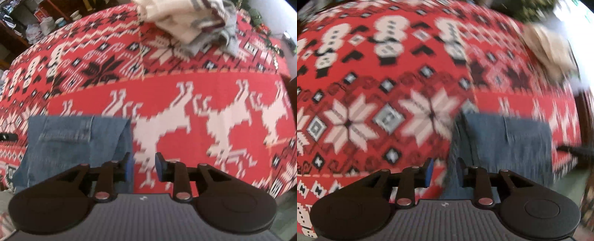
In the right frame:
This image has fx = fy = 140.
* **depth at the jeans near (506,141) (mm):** 205
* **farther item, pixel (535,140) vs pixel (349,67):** pixel (535,140)
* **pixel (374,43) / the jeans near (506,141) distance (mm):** 285
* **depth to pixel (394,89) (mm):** 192
